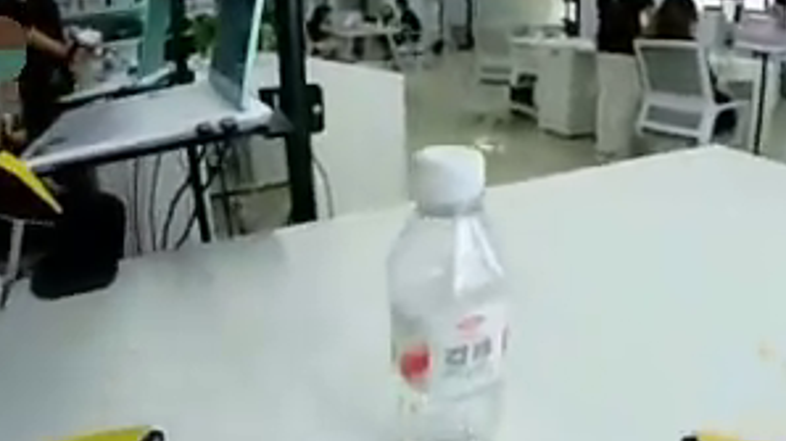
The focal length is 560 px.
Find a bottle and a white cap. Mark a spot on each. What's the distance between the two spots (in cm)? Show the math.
Bottle: pixel (447, 268), depth ≈ 24.7 cm
White cap: pixel (447, 172), depth ≈ 24.2 cm
Difference across the image ≈ 4.2 cm
Depth difference = 24.7 - 24.2 = 0.5 cm
Straight-line distance = √(difference across the image² + depth difference²) = √(4.2² + 0.5²) = 4.2 cm
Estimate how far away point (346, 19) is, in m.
5.449
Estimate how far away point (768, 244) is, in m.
0.553
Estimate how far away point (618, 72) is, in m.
3.245
